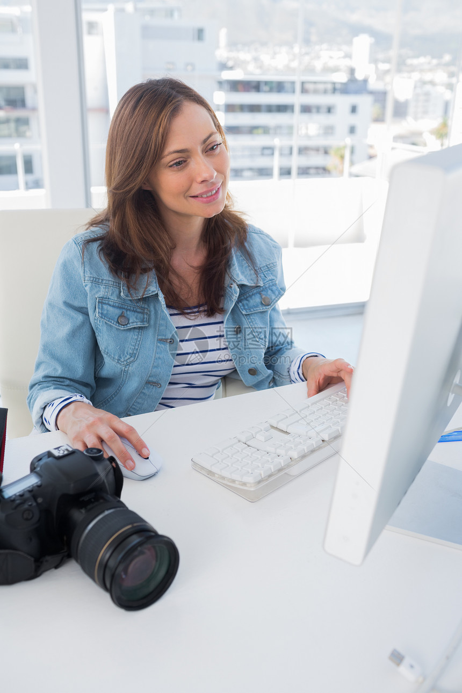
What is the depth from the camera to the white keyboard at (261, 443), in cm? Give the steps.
Edges: (193, 468), (346, 390)
Actual size across the line of sight ≈ 22.8 cm
Size in pixels = √((346 − 193)² + (468 − 390)²) = 172 px
Focal length ≈ 570 px
Depth = focal length × actual size ÷ size in pixels = 570 × 22.8 ÷ 172 = 75.6 cm
